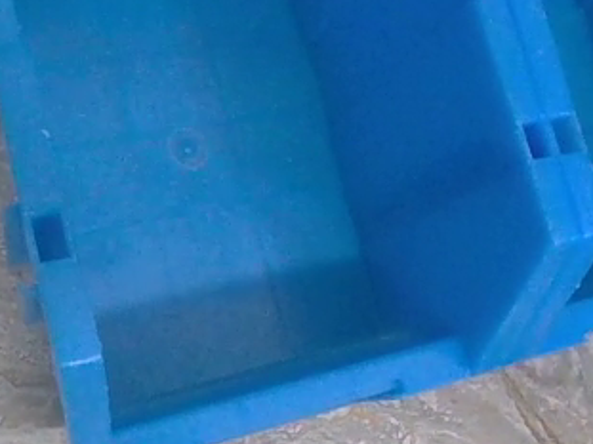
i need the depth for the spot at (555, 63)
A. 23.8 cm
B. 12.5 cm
A. 23.8 cm
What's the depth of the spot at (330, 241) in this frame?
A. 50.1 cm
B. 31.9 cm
B. 31.9 cm
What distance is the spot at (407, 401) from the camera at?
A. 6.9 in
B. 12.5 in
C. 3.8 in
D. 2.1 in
B. 12.5 in
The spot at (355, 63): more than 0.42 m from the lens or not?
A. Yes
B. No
B. No
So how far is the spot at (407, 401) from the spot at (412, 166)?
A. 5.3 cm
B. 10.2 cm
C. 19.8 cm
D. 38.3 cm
B. 10.2 cm
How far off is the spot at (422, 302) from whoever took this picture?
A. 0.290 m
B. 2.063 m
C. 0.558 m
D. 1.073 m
A. 0.290 m
